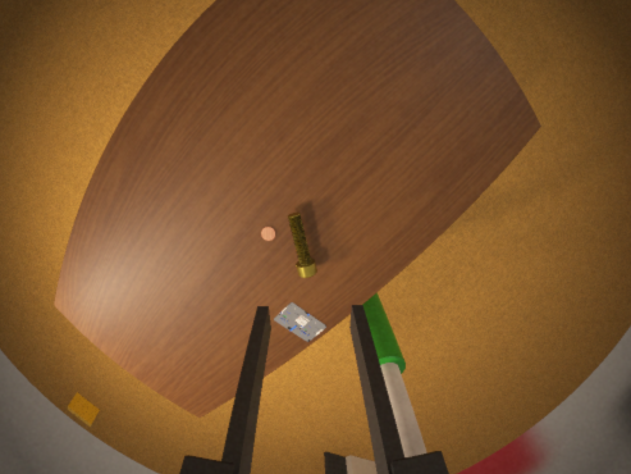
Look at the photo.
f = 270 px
<question>Can you tell me whether the card near (300, 322) or the bolt near (305, 261) is closer to the camera?</question>
<answer>the bolt</answer>
<question>Can you tell me whether the coin near (268, 233) or the spot at (60, 222) is closer to the camera?</question>
<answer>the coin near (268, 233)</answer>
<question>Can you tell me whether the spot at (411, 270) or the spot at (117, 282) is closer to the camera?</question>
<answer>the spot at (117, 282)</answer>
